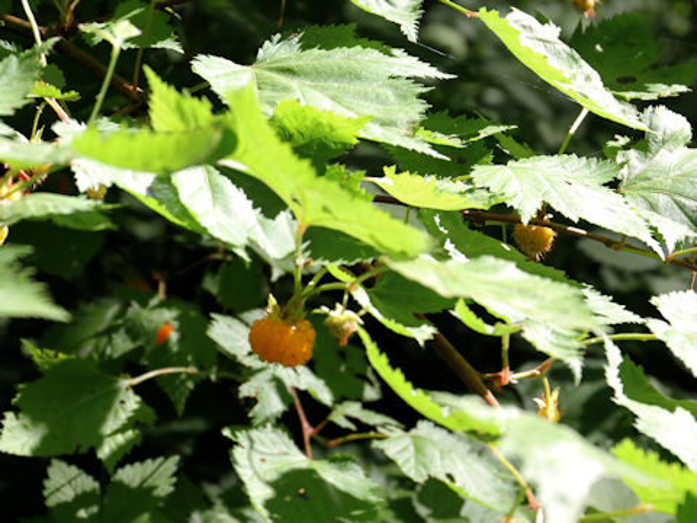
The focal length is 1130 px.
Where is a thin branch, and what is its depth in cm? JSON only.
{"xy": [461, 366], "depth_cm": 26.5}
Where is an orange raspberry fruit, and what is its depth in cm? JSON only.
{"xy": [282, 340], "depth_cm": 24.4}
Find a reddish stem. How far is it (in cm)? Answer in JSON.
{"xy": [302, 422], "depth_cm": 33.4}
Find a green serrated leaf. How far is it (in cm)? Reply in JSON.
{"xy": [333, 84], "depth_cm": 25.9}
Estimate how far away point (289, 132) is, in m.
0.232
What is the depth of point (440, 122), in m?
0.292
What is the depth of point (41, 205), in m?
0.205
